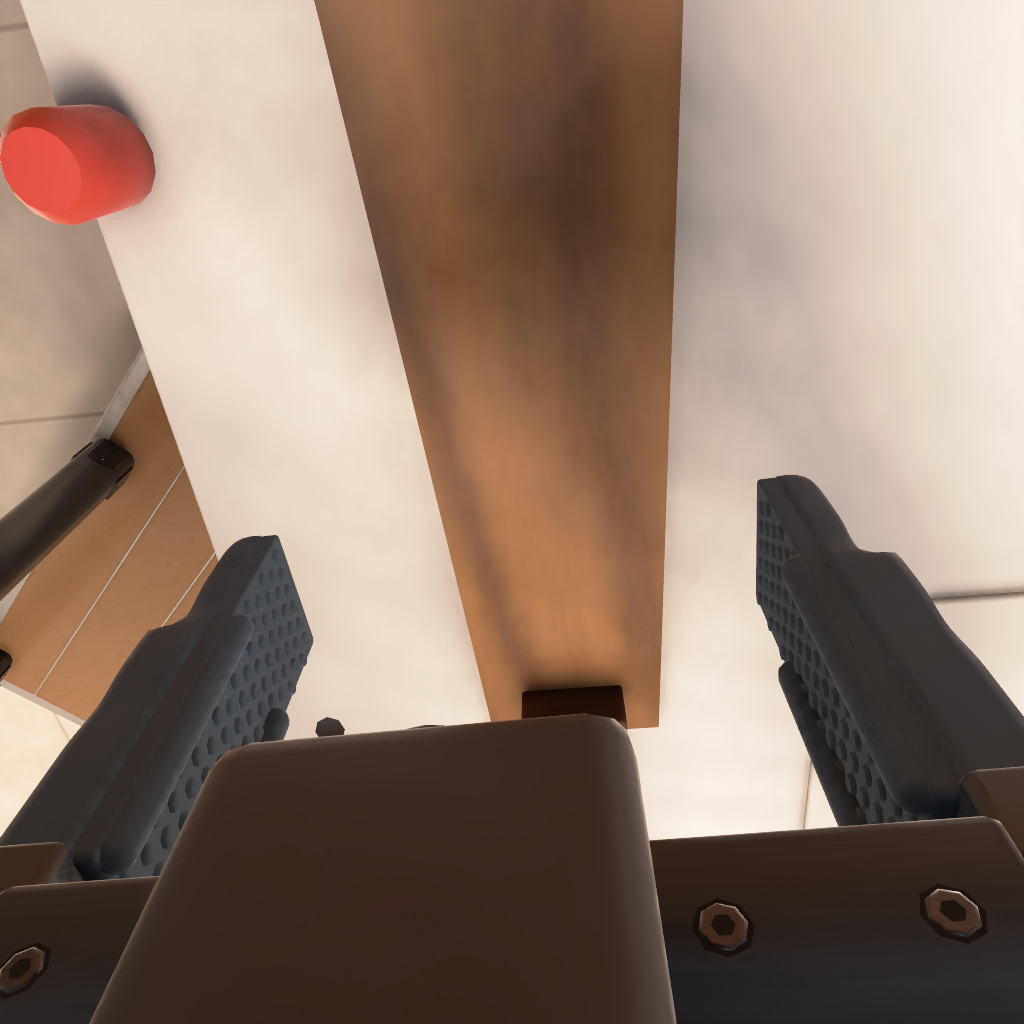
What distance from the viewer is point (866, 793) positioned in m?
0.103

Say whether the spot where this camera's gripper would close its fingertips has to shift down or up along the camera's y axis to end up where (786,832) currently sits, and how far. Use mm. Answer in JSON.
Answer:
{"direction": "down", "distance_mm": 18}

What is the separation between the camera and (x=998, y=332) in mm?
241

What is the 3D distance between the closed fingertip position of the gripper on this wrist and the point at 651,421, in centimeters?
7.7

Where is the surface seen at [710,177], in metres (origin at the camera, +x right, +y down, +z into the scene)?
(0.057, -0.097, 0.221)

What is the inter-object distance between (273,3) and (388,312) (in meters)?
0.085

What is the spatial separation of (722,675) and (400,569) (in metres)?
0.137

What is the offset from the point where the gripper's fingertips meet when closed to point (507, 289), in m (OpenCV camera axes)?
(-0.003, -0.065, 0.029)

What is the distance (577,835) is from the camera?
46mm

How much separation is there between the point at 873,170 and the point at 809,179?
0.018m

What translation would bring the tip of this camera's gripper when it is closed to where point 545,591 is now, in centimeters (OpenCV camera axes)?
(1.0, 1.7, 10.6)

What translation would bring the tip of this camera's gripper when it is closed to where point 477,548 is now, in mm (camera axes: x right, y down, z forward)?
(-13, 1, 91)

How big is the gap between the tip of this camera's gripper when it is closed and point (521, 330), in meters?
0.068

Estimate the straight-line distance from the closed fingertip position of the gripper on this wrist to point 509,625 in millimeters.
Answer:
123

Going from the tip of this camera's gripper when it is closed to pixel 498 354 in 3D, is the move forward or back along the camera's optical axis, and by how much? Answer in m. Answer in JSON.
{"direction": "forward", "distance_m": 0.042}

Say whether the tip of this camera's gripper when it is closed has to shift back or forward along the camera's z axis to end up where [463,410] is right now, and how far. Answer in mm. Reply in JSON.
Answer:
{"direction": "forward", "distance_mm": 54}

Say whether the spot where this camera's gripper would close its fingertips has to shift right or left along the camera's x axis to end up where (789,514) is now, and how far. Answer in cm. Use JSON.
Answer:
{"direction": "right", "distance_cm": 4.7}

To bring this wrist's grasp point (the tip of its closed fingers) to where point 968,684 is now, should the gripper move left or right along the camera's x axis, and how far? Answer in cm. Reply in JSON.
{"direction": "right", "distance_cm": 5.4}

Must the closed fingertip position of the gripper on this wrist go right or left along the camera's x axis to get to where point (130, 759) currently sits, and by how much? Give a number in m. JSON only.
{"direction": "left", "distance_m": 0.053}

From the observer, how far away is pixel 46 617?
1.067 metres
